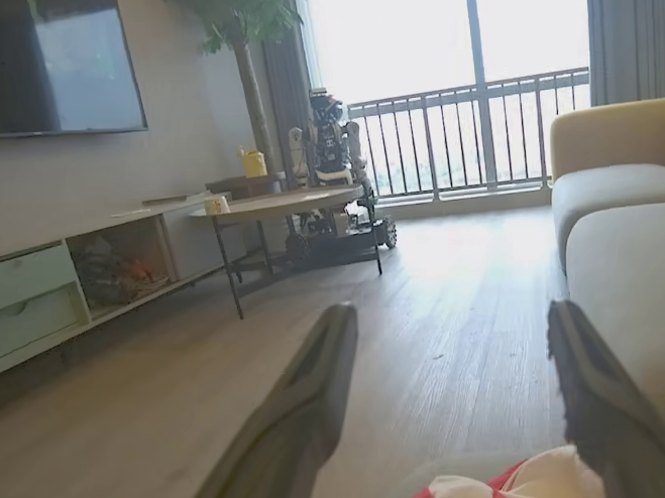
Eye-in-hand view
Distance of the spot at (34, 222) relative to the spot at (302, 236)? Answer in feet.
4.4 feet
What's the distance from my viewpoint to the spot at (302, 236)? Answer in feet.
10.5 feet
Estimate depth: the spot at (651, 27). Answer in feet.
10.0 feet
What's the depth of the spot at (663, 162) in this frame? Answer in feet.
7.8 feet
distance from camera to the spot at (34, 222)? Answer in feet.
7.8 feet
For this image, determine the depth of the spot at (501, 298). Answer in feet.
6.2 feet
